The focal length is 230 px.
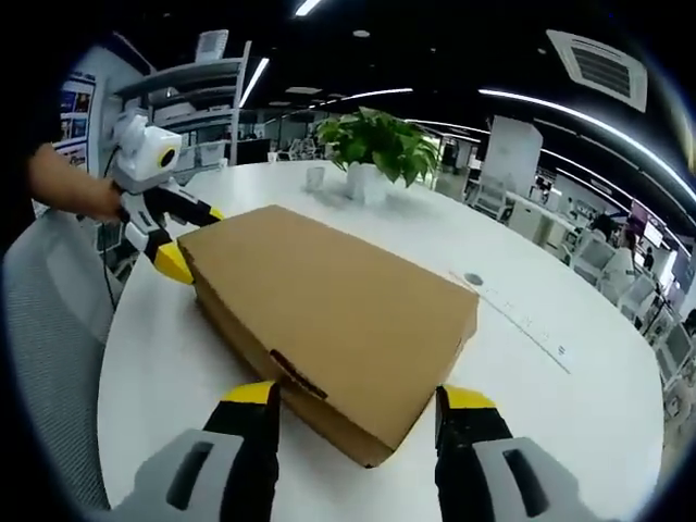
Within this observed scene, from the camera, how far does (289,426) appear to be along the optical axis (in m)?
0.15

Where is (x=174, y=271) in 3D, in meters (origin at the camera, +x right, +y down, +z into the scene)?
(-0.172, -0.008, 0.166)

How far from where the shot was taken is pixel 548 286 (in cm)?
42.6

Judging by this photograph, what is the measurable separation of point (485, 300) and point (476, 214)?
668mm

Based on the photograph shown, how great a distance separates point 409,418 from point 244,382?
16.1 cm

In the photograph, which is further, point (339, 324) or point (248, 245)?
point (248, 245)

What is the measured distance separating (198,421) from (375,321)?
0.18 meters

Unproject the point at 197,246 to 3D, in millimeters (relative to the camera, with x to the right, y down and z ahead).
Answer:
(-168, -35, 196)

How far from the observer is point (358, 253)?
7.97 inches

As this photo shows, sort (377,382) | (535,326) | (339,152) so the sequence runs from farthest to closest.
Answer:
(339,152), (535,326), (377,382)

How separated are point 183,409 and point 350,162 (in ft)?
1.93

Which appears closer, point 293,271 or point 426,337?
point 426,337

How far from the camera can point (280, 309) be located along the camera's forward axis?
0.454ft

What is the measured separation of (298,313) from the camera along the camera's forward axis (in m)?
0.14

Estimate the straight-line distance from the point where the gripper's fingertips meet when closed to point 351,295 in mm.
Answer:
55

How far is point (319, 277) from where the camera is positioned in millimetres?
169

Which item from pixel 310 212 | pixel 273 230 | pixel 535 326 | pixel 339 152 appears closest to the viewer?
pixel 273 230

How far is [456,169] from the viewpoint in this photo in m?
5.11

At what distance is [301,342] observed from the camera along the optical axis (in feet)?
0.39

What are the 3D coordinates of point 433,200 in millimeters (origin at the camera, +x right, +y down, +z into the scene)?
(319, -336, 899)

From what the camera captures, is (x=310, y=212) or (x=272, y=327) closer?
(x=272, y=327)

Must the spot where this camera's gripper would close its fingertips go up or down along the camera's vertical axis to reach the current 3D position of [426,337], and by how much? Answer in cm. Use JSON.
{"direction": "up", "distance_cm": 2.1}

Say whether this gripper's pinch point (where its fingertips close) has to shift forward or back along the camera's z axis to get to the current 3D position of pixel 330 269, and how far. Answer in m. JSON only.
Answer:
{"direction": "forward", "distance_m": 0.051}

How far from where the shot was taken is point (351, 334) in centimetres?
12.8

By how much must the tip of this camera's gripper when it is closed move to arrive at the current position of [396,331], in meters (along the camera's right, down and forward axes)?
(0.011, -0.025, 0.005)

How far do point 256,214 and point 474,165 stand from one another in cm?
612.4

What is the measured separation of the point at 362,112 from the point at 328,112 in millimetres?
6627
